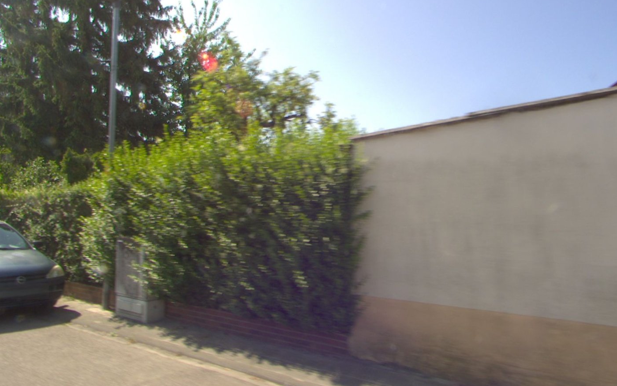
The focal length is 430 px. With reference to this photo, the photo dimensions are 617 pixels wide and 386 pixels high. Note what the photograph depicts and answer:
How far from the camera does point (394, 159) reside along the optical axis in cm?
444

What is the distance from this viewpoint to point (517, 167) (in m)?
3.78

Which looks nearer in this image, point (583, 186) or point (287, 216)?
point (583, 186)

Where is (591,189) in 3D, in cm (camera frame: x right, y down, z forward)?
(227, -3, 342)

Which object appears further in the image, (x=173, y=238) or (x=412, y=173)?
(x=173, y=238)

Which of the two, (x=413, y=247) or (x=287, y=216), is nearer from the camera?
(x=413, y=247)

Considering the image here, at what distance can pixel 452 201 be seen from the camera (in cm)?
408

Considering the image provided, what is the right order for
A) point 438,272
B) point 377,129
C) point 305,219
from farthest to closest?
point 377,129, point 305,219, point 438,272

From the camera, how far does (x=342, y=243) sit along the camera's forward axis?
4.55m

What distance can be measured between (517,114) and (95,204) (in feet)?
20.7

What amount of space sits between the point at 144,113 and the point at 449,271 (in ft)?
69.2

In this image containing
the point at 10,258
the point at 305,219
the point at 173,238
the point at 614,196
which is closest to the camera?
the point at 614,196

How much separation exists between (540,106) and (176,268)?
15.0ft

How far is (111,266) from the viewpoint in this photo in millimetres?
6827

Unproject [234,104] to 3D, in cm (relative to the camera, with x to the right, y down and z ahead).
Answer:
(-109, -125, 646)

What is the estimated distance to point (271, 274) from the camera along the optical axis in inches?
196

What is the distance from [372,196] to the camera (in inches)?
181

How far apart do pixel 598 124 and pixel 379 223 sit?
2.08 meters

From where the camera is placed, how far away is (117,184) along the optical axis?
6.80 m

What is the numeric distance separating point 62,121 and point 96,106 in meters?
5.05

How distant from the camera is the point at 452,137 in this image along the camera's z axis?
4103 mm

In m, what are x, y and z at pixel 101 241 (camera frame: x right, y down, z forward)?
(-3.30, 0.75, 6.96)

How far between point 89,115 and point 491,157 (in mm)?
20251
